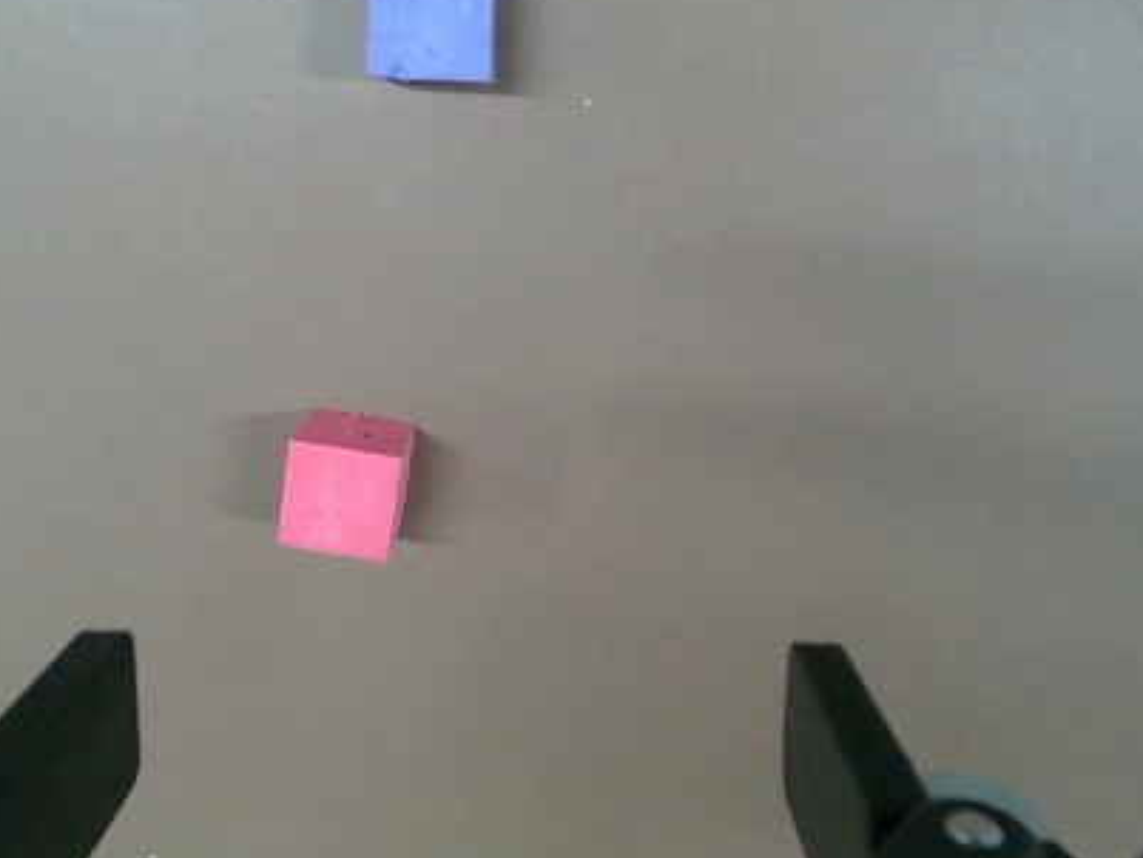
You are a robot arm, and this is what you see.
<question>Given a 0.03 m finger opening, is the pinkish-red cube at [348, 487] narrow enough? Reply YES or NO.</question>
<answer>NO</answer>
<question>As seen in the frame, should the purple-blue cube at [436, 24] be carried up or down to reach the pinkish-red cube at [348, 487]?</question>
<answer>down</answer>
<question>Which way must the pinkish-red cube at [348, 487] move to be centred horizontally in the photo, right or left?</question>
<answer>right</answer>
